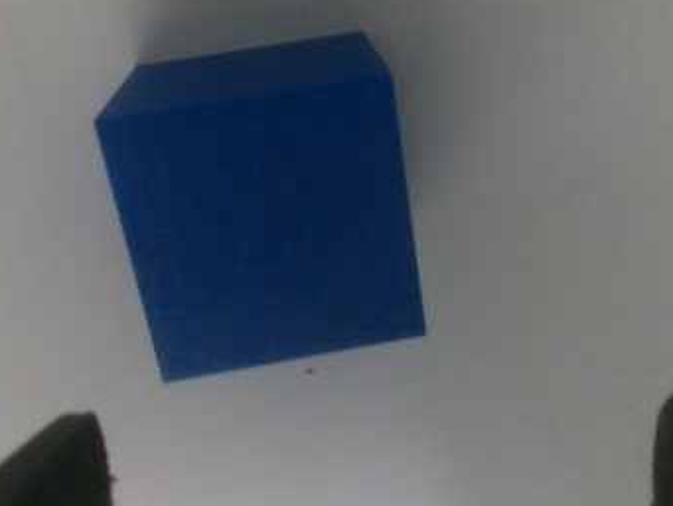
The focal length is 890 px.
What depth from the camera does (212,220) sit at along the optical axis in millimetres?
150

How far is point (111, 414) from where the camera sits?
0.205 meters

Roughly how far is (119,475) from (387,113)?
4.53 inches

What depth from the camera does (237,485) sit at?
215 millimetres

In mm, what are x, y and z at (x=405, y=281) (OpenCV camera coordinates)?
(12, 5, 155)

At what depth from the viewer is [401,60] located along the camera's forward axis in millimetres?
183

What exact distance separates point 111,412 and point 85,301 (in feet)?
0.090

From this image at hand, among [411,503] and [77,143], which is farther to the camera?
[411,503]

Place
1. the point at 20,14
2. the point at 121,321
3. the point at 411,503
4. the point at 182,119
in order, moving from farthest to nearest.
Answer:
the point at 411,503 → the point at 121,321 → the point at 20,14 → the point at 182,119

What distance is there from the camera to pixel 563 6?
18.2 centimetres

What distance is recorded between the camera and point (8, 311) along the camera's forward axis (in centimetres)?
19.5

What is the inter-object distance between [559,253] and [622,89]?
0.038 meters

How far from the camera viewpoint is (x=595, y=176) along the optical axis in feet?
0.640

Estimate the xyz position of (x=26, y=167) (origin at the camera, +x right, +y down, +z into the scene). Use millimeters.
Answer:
(-63, -18, 184)

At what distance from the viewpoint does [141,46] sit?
0.179m

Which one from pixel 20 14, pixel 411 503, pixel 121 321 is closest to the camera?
pixel 20 14

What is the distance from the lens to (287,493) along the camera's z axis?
21.7 cm

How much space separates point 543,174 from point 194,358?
86mm

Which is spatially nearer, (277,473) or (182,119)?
(182,119)

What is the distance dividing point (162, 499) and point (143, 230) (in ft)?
0.294

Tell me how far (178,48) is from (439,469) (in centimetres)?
11.5

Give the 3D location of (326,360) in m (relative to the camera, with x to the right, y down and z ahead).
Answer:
(-0.002, 0.025, 0.204)

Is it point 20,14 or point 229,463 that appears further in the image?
point 229,463
